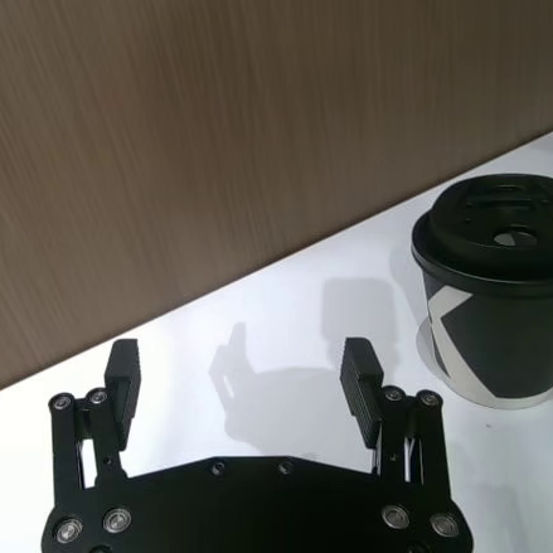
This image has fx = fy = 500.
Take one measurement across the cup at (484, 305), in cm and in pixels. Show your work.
Actual size ≈ 11.9 cm
Opposite edges: (447, 382), (548, 178)
Size in pixels = √((548 - 447)² + (382 - 178)²) = 228 px
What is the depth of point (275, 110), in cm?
39.6
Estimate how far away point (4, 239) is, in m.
0.34
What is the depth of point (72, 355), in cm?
39.9
